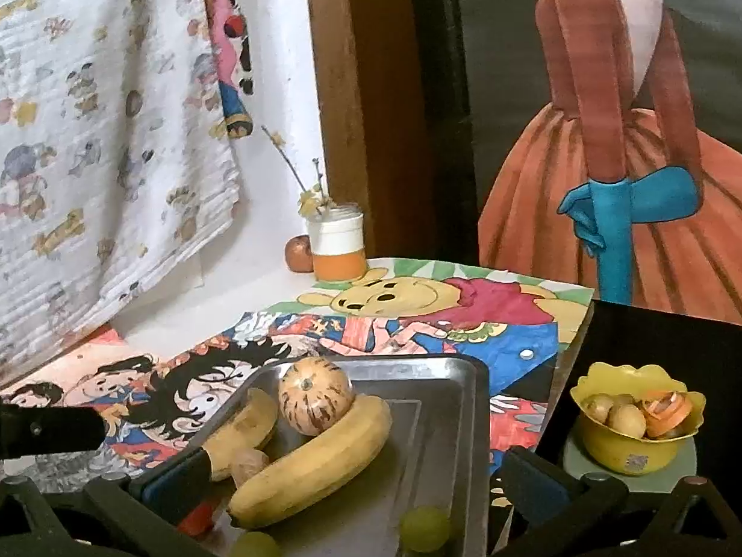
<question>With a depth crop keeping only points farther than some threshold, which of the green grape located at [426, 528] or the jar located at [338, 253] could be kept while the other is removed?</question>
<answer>The jar</answer>
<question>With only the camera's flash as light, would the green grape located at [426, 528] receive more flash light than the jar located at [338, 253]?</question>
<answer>Yes</answer>
